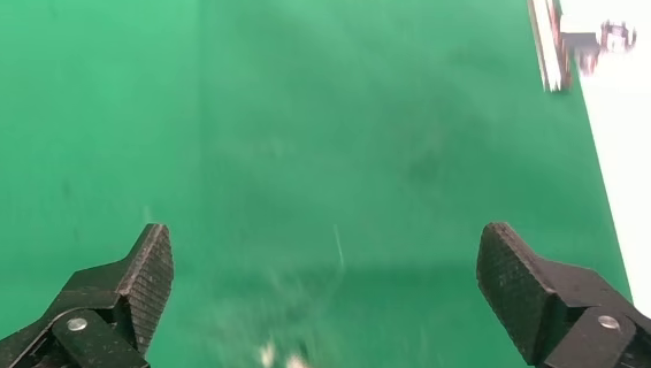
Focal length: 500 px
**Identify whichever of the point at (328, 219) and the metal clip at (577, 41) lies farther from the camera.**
The metal clip at (577, 41) sits farther back.

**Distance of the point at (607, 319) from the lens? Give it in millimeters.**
Looks like 100 millimeters.

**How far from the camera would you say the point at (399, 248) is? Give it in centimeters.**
It's 29.9 centimeters away.

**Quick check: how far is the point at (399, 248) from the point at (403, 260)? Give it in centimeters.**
Best guess: 0.7 centimeters.

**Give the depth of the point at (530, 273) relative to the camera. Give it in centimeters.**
Depth: 12.3 centimeters.

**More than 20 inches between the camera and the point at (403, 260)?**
no

